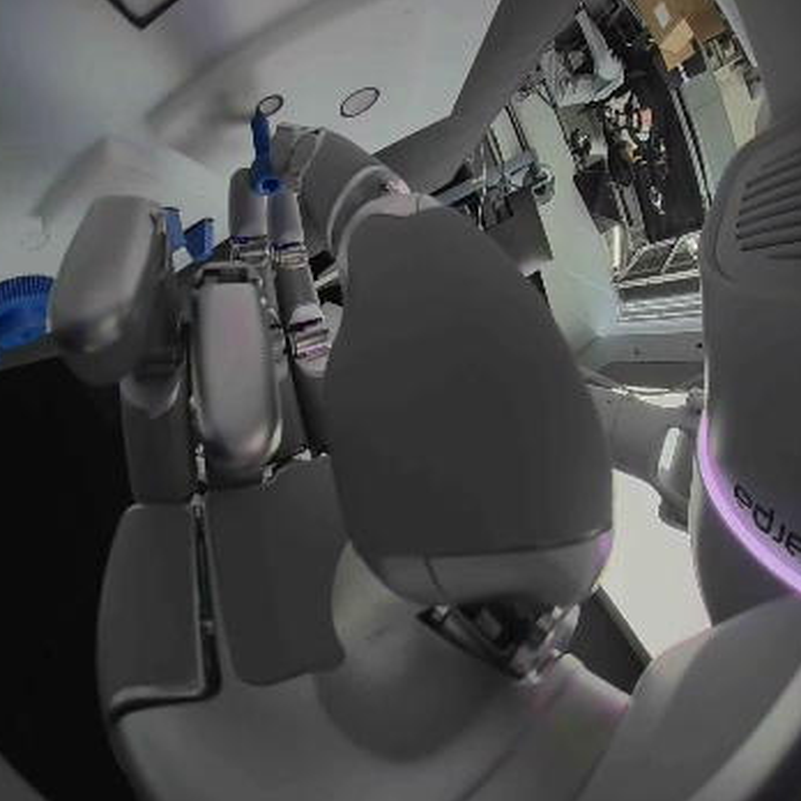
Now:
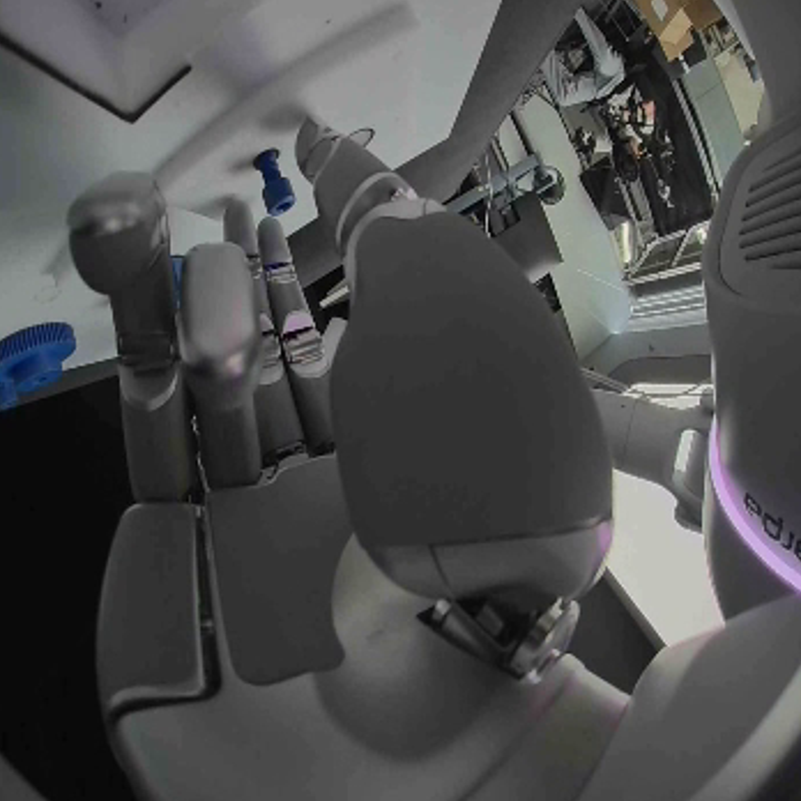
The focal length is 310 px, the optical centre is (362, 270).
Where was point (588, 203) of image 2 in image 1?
[580, 205]
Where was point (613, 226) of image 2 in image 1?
[604, 229]
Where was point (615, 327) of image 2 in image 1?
[602, 330]
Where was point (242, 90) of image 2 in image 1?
[252, 26]
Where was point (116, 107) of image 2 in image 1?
[127, 8]
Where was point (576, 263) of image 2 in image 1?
[566, 263]
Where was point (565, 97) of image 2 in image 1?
[562, 97]
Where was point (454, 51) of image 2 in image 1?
[462, 20]
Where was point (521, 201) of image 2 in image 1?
[514, 196]
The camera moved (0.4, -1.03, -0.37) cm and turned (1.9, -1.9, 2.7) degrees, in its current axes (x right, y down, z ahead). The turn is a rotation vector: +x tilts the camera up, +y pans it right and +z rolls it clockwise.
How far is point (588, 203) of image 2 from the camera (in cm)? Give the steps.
In image 1: (580, 205)
Lens distortion: too large to triangulate
Depth by eye: about 268.1 cm
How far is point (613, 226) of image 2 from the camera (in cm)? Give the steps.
In image 1: (604, 229)
Lens distortion: too large to triangulate
Depth by eye: about 261.0 cm
